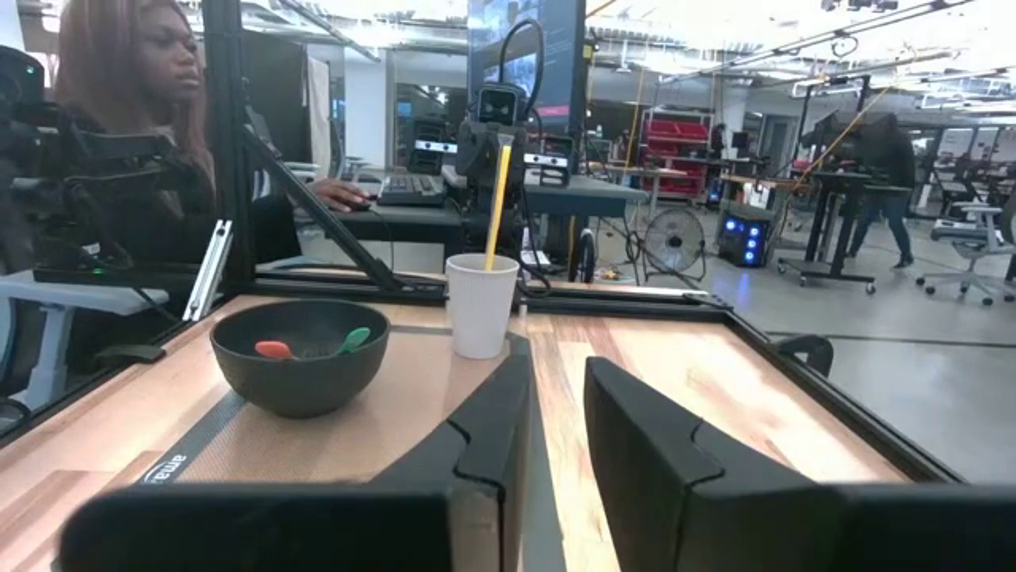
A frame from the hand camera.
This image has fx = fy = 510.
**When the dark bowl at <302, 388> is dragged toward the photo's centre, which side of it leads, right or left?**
Right

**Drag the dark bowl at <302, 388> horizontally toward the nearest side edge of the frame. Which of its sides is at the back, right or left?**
Right

